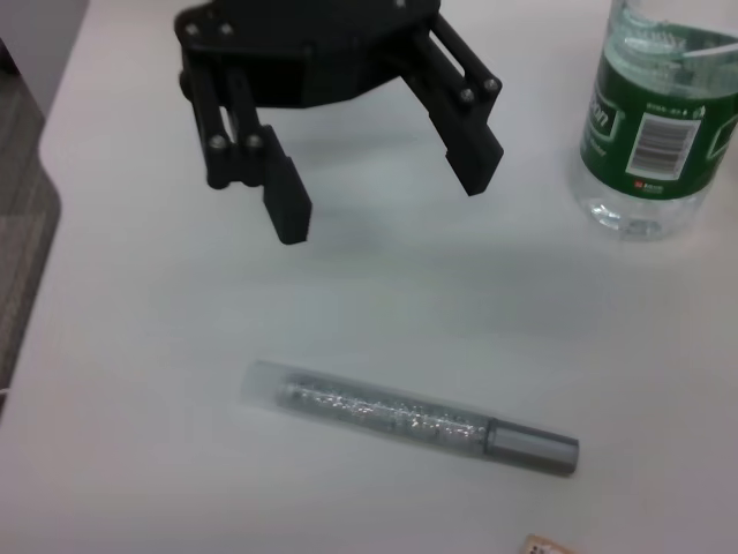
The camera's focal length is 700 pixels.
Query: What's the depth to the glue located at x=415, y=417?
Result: 26.0 centimeters.
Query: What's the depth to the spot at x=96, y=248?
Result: 33.4 centimeters.
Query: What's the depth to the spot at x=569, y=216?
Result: 33.2 centimeters.
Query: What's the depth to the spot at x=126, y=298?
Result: 31.4 centimeters.
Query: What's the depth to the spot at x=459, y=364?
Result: 28.5 centimeters.
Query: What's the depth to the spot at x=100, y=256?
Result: 33.0 centimeters.
